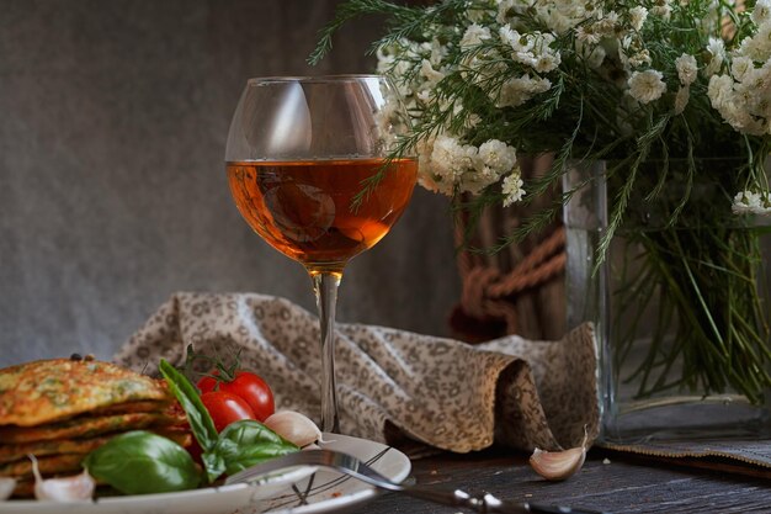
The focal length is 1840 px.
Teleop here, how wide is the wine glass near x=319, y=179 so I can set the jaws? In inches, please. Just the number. 4.0
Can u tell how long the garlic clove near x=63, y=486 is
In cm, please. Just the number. 2.7
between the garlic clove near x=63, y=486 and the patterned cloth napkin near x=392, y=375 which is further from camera patterned cloth napkin
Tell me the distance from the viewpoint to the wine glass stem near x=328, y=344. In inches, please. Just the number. 40.1
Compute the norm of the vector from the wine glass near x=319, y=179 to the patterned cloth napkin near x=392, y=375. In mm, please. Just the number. 247
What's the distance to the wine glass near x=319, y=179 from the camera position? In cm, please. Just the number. 100.1
